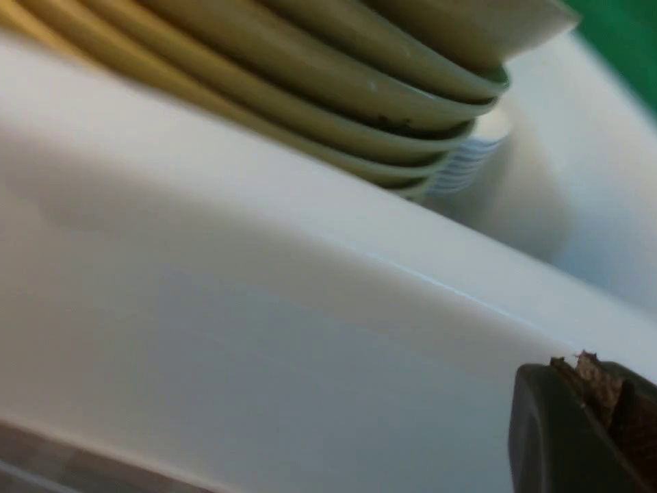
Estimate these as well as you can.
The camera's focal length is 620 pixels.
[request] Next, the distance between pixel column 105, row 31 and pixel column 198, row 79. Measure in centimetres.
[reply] 2.6 centimetres
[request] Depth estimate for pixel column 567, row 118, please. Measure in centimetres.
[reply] 43.2 centimetres
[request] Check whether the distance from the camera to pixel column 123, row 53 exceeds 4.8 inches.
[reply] Yes
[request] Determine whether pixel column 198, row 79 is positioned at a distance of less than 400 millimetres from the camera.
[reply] Yes
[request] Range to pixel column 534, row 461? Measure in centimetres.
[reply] 10.1 centimetres
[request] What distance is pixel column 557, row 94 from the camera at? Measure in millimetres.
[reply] 457 millimetres
